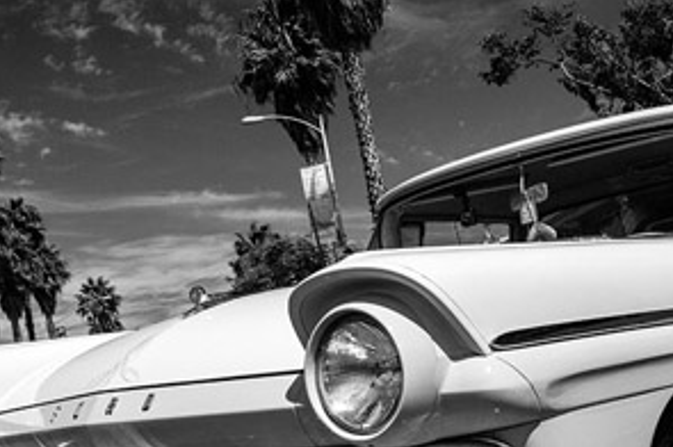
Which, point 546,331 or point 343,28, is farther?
point 343,28

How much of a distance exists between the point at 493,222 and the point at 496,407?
169 cm

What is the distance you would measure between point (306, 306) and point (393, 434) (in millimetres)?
313

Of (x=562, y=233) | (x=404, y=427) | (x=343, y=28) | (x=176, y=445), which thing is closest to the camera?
(x=404, y=427)

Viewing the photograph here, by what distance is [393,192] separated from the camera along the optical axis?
3.36m

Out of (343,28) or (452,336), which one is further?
(343,28)

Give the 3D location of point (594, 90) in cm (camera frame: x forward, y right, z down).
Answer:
(1563, 455, -233)

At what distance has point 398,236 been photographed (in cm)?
334

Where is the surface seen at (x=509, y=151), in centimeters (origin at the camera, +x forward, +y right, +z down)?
(301, 59, -24)

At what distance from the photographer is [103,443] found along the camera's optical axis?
6.80ft

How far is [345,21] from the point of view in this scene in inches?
649

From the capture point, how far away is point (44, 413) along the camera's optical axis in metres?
2.31

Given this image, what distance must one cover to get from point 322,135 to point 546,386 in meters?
21.5

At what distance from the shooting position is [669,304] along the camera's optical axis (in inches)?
76.0

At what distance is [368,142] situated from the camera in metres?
15.2

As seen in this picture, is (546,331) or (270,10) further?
(270,10)

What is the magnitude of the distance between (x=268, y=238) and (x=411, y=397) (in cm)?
4928

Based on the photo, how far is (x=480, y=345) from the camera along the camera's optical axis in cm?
156

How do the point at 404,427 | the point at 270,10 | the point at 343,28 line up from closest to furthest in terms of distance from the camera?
the point at 404,427, the point at 343,28, the point at 270,10

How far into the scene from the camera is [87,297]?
62.9 m

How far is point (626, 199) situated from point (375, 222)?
1.00 meters

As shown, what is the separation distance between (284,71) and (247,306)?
71.3 feet

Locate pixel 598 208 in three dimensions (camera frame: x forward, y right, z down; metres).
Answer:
(2.85, 0.85, -0.05)
